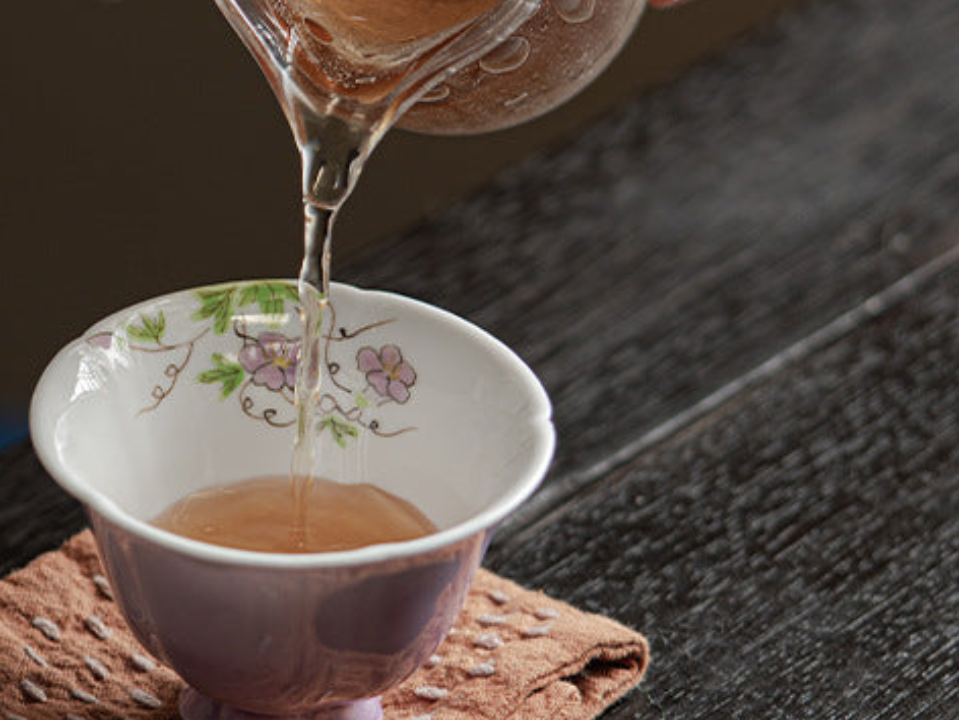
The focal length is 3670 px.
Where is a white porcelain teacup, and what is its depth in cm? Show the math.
Pixel: (242, 428)
Edge pixels: (31, 411), (482, 550)
Span in pixels = √((482 − 31)² + (550 − 411)²) = 472 px
Physical span ≈ 6.7 cm
Distance from the camera = focal length × physical span ÷ span in pixels = 3670 × 6.7 ÷ 472 = 52.1 cm
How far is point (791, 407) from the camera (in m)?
0.603
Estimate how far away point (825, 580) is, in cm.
55.8
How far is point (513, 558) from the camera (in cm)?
56.6
